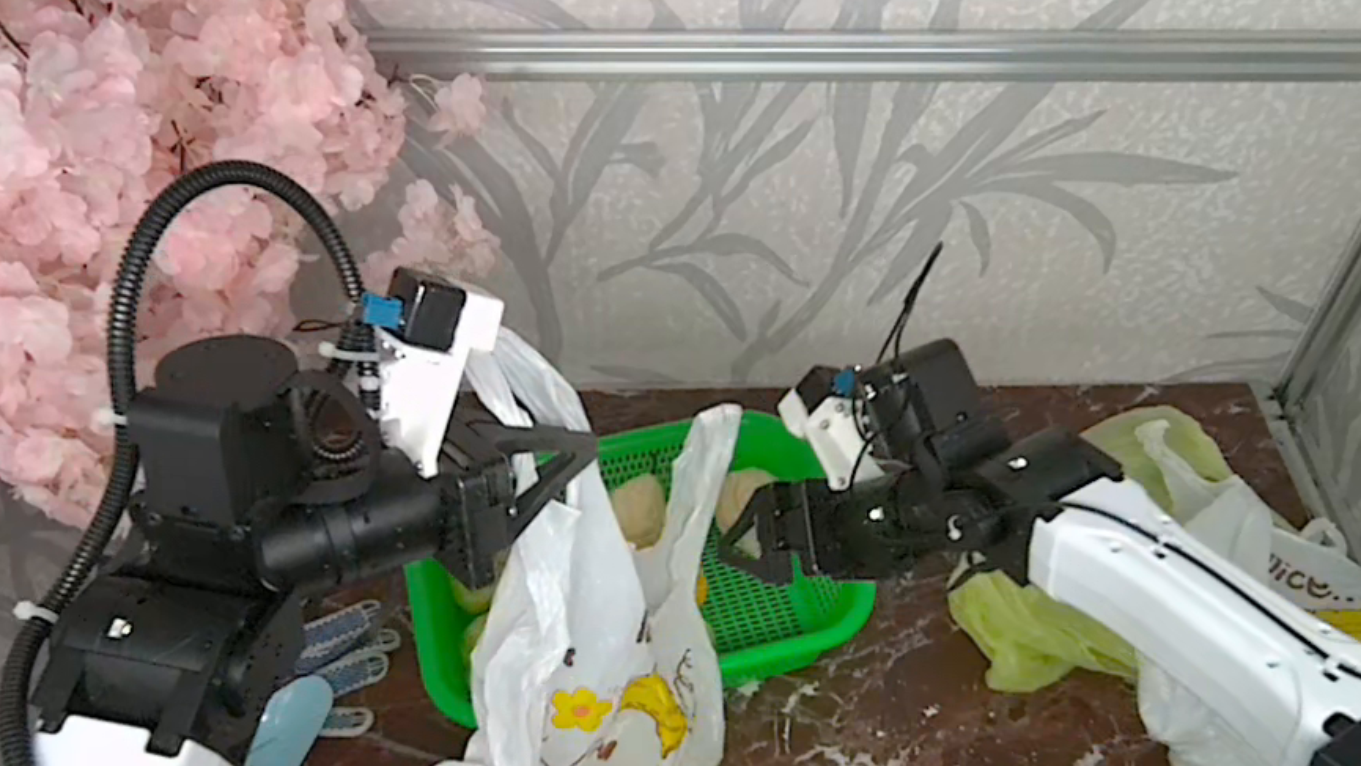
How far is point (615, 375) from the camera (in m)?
1.26
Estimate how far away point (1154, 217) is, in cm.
112.0
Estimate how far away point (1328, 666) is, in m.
0.51
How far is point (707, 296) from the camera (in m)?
1.19
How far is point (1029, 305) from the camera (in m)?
1.20
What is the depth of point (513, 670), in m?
0.66
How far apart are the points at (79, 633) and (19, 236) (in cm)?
30.9
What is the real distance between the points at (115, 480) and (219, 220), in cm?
28.5
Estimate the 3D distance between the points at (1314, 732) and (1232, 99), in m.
0.73
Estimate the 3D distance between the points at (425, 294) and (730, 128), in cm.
59.1
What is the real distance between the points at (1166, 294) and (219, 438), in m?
1.02
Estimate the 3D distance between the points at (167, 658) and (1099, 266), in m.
0.98
